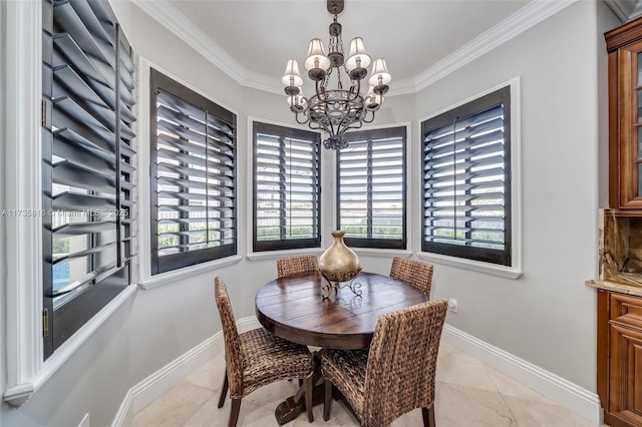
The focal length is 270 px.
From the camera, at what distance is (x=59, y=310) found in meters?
0.99

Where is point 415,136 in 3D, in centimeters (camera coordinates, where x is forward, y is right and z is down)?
(305, 108, -87)

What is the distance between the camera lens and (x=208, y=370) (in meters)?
2.27

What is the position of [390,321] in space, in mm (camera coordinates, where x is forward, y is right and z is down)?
(1160, 301, 466)

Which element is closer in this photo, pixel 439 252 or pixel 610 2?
pixel 610 2

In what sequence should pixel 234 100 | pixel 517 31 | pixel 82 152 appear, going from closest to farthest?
pixel 82 152, pixel 517 31, pixel 234 100

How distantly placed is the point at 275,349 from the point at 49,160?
143 centimetres

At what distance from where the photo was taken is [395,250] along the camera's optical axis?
10.3 feet

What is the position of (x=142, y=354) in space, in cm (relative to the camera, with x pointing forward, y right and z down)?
(184, -122, 97)

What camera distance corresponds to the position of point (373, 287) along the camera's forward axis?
2.07 meters

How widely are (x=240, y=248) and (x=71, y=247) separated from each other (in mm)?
1573

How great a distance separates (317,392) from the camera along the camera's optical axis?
1.88 meters

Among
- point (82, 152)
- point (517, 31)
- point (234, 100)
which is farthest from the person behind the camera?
point (234, 100)

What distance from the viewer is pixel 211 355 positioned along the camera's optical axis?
96.7 inches

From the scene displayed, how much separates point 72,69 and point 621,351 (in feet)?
10.3

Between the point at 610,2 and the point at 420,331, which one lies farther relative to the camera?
the point at 610,2

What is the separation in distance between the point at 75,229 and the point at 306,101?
5.17 feet

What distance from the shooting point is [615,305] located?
64.0 inches

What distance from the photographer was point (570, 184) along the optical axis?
72.2 inches

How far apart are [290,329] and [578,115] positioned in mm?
2291

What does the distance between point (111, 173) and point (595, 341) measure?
304 centimetres

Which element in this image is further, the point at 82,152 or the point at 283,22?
the point at 283,22

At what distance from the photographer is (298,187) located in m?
3.22
